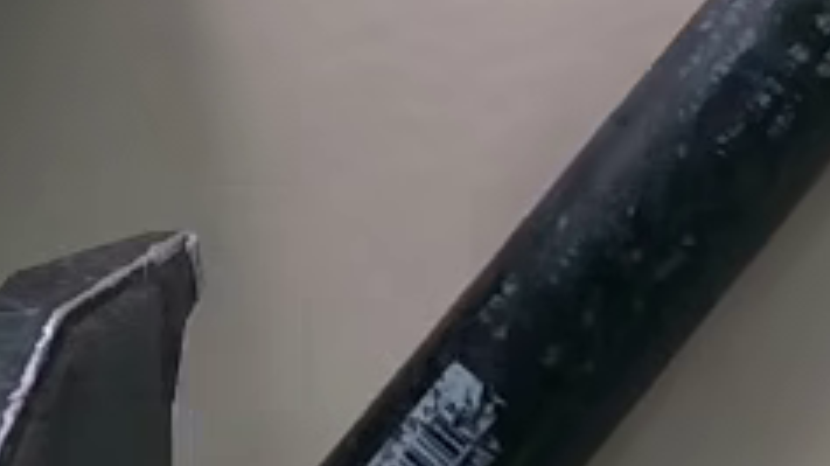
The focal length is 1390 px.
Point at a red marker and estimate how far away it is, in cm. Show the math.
Position in the image: (677, 183)
Endpoints: (590, 142), (743, 266)
Span in pixels = √((743 - 590)² + (266 - 142)²) = 197 px
Real span ≈ 1.7 cm
Distance = focal length × real span / span in pixels = 1390 × 1.7 / 197 = 12.0 cm
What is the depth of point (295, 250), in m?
0.13
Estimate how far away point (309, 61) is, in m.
0.14
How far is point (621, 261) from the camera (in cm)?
11.9
